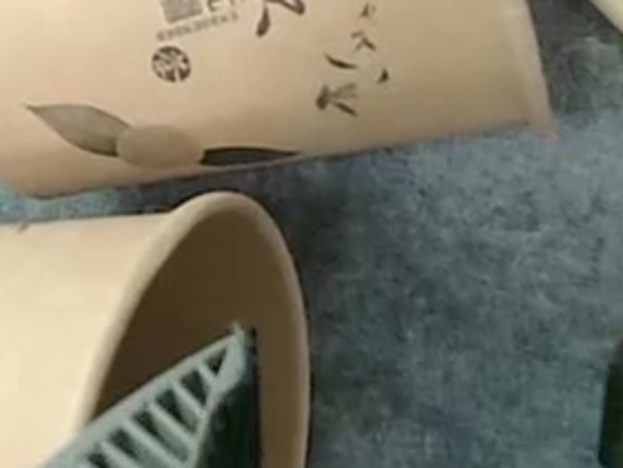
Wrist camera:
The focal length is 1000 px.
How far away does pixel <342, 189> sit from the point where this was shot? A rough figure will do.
~17 cm
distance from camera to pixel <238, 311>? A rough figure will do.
~16 cm
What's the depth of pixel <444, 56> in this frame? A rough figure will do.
~12 cm
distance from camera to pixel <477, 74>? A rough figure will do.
~12 cm
